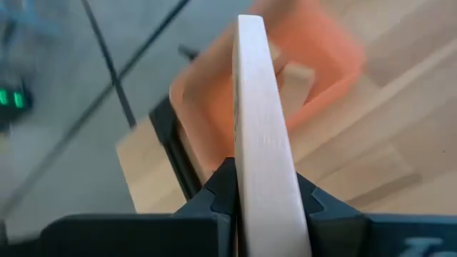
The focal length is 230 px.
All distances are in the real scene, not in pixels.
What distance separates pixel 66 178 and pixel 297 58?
7.928 feet

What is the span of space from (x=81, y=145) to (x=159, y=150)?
80.19 inches

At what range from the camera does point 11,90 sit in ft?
8.258

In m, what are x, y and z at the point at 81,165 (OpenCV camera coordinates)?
(-1.283, 0.294, 1.976)

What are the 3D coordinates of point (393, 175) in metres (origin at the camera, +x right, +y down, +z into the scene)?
(0.159, 0.043, 0.223)

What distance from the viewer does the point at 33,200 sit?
2.279 meters

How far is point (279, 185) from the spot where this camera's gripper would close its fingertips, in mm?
51

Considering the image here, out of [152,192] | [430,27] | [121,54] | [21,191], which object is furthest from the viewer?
[21,191]

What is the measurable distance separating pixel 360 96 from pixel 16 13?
122.84 inches

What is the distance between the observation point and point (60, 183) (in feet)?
6.883

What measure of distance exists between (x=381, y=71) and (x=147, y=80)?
1.595 meters

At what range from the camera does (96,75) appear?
2038mm

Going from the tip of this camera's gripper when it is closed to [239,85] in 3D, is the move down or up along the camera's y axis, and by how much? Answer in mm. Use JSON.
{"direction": "up", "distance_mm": 37}

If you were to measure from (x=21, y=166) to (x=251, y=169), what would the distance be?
11.050 feet

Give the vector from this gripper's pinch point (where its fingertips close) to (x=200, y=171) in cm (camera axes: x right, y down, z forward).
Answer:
(-5.1, 3.8, 21.4)

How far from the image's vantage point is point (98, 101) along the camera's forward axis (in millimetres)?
1977

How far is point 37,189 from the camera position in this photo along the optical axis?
89.61 inches

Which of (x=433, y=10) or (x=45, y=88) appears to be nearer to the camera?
(x=433, y=10)

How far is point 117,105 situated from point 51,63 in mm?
1382

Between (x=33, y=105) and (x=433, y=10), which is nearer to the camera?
(x=433, y=10)

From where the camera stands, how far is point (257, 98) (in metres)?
0.082

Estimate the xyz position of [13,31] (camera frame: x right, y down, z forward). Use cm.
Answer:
(-216.4, -100.1, 229.1)

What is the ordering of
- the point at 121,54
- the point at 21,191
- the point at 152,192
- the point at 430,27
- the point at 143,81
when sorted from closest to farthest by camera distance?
the point at 430,27
the point at 152,192
the point at 143,81
the point at 121,54
the point at 21,191

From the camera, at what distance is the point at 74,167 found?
202.4 cm

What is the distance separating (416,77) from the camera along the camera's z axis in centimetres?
22.6

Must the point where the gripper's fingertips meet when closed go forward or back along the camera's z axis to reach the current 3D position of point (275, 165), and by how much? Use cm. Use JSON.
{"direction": "back", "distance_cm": 4.7}

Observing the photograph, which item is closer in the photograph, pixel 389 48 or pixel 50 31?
pixel 389 48
